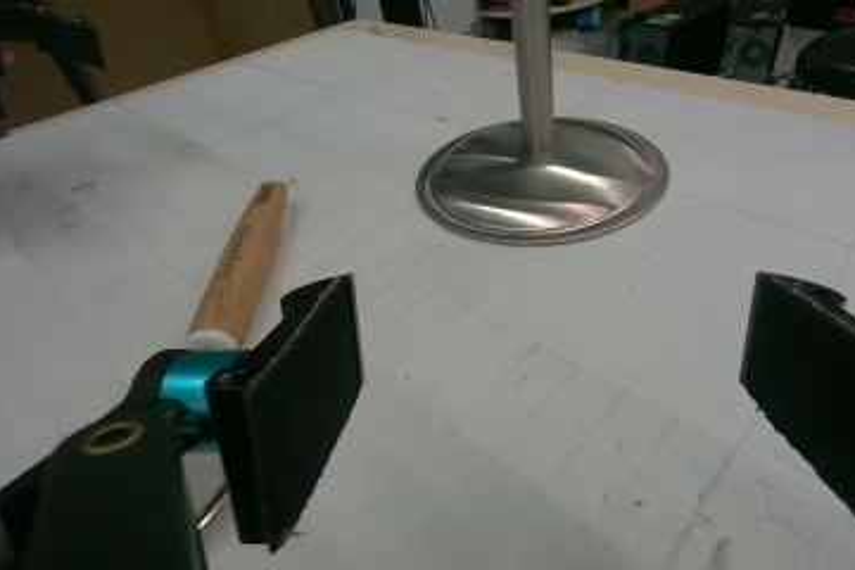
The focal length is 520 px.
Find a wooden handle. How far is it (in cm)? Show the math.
Position in the image: (224, 314)
Edge pixels: (220, 259), (264, 276)
Size in the image = √((264 - 220)² + (276 - 259)²) = 47 px
Physical size ≈ 2.1 cm
Depth = focal length · physical size / size in the image = 520 · 2.1 / 47 = 23.2 cm
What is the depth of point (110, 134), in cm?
43.2
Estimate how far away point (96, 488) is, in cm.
5.0
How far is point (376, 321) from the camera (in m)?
0.22
